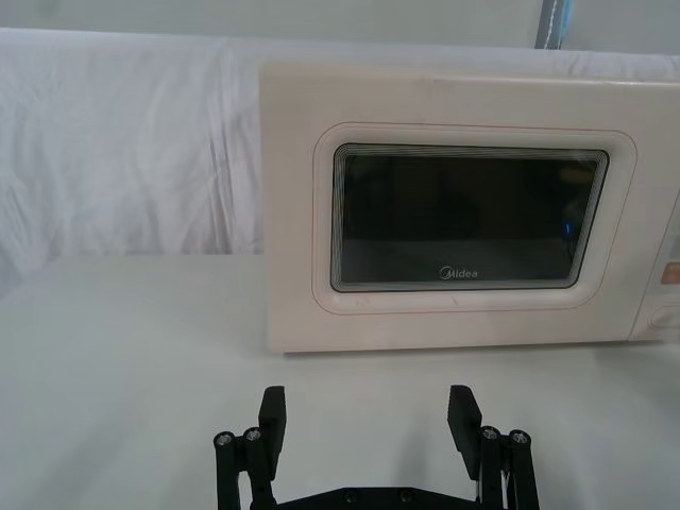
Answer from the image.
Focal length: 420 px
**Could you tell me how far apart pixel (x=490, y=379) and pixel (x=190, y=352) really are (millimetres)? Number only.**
282

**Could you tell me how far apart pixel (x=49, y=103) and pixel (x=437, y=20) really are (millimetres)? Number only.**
699

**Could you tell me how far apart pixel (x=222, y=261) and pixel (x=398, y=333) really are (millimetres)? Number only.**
309

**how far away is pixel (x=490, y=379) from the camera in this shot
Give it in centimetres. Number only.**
37.8

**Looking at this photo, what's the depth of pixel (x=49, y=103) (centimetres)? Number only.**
58.7

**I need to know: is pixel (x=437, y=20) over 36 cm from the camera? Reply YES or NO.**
YES.

